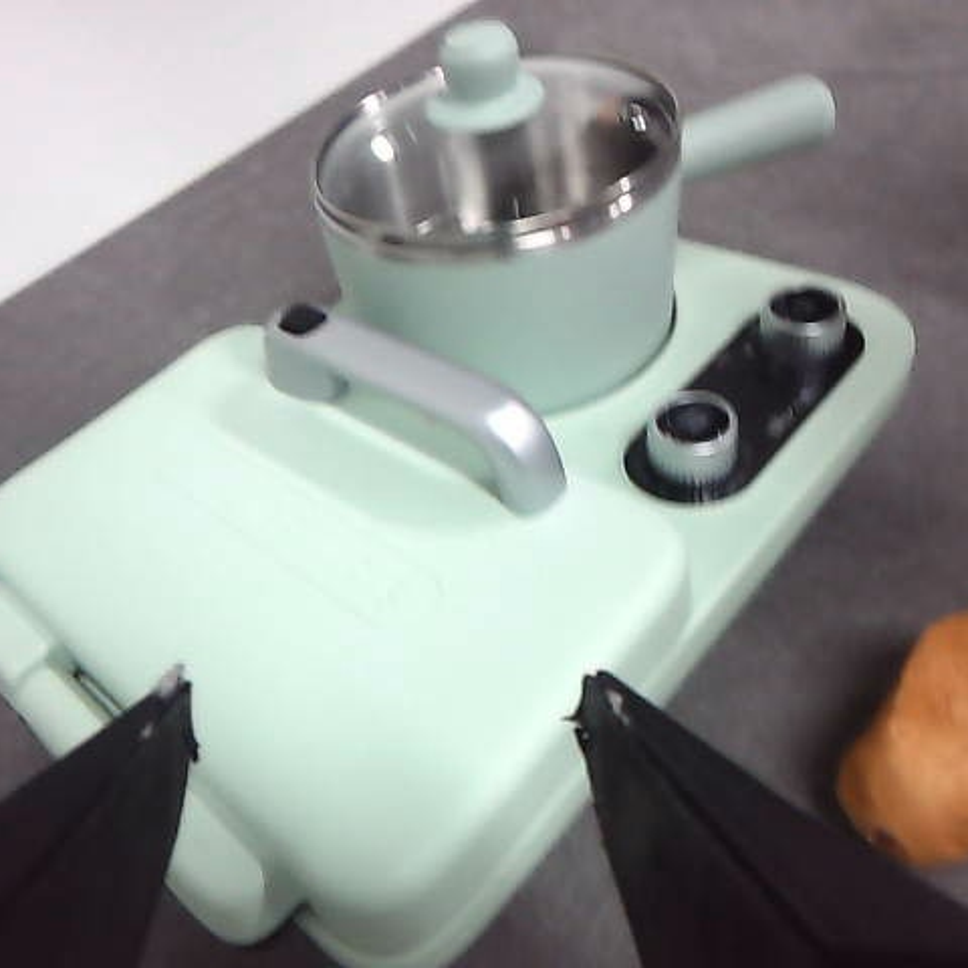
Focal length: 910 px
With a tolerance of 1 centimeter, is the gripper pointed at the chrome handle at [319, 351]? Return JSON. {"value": false}
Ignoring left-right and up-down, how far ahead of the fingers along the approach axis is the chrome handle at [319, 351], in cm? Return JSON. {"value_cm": 23.9}
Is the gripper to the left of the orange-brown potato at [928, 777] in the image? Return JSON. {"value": true}
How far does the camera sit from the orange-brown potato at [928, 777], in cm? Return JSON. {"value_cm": 26.7}
